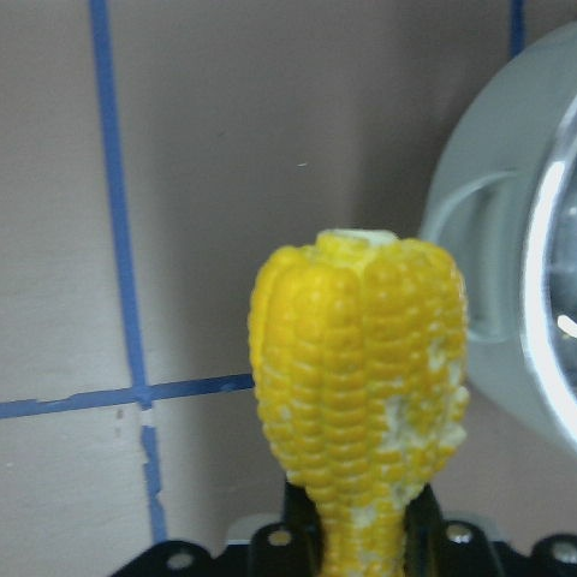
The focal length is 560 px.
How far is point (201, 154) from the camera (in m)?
0.327
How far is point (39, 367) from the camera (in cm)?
33.6
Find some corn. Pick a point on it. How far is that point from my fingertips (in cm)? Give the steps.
Where the fingertips would meet: pixel (351, 490), depth: about 16.0 cm
Corn: pixel (357, 315), depth: about 11.5 cm
Forward = object depth - fingertip depth = 11.5 - 16.0 = -4.5 cm
Right of the fingertips: about -0.2 cm
Down from the fingertips: about -5.2 cm
Distance = sqrt(forward^2 + right^2 + down^2) = sqrt((-4.5)^2 + (-0.2)^2 + (-5.2)^2) = 6.9 cm
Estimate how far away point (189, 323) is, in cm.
34.3
